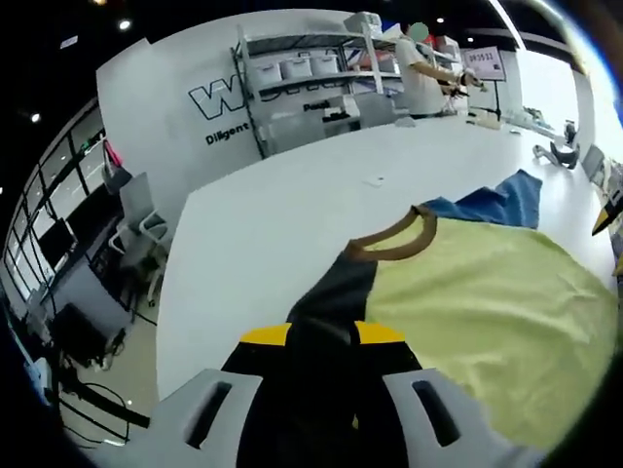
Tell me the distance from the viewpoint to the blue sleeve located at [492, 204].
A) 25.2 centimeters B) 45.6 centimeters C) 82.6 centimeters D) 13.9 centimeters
A) 25.2 centimeters
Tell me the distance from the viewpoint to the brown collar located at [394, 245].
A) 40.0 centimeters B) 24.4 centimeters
B) 24.4 centimeters
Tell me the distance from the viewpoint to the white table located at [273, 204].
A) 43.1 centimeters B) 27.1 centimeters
A) 43.1 centimeters
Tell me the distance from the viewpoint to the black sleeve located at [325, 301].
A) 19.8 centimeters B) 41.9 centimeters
A) 19.8 centimeters
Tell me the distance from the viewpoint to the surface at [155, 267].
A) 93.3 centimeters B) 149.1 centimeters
B) 149.1 centimeters
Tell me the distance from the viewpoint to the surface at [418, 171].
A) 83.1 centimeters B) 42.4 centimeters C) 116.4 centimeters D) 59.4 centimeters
B) 42.4 centimeters
